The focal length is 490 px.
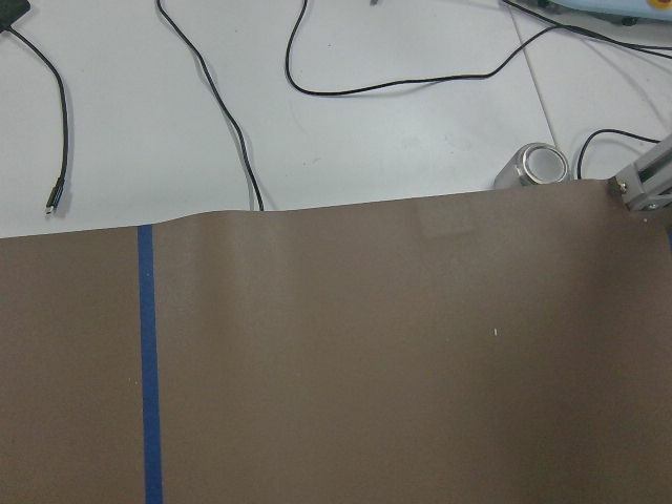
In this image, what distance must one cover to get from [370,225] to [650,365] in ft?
0.75

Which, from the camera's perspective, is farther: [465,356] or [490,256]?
[490,256]

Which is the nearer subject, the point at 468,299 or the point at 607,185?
the point at 468,299

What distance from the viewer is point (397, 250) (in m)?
0.36

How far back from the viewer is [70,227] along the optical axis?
0.45 m

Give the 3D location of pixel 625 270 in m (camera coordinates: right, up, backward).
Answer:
(0.222, -0.012, -0.374)

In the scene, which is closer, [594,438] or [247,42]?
[594,438]

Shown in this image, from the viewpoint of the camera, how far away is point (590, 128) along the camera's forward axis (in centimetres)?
54.8

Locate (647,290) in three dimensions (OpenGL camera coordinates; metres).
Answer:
(0.237, -0.028, -0.370)

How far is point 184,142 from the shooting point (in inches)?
19.35

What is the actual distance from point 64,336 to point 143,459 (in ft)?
0.31

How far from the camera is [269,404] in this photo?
0.32 m

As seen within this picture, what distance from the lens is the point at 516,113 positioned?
0.55m

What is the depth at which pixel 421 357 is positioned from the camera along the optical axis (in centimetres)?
33.8

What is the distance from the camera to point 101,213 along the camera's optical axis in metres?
0.46

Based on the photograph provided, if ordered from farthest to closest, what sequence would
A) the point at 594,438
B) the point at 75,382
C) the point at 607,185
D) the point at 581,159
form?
1. the point at 581,159
2. the point at 607,185
3. the point at 594,438
4. the point at 75,382

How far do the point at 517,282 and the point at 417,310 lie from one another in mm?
80

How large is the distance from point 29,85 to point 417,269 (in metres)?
0.44

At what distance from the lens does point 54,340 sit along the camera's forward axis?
12.47 inches

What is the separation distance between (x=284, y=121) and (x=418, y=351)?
11.48 inches

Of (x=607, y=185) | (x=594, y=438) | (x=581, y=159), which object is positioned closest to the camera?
(x=594, y=438)

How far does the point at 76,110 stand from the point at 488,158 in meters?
0.43

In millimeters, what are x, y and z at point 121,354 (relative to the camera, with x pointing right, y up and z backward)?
(-140, -65, -318)
